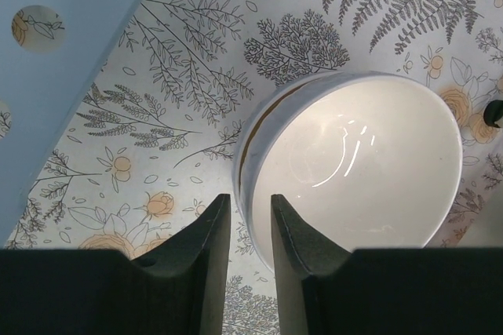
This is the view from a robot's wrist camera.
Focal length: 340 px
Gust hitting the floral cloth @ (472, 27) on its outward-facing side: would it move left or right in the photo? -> left
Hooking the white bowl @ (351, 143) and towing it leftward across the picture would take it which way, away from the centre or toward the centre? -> toward the centre
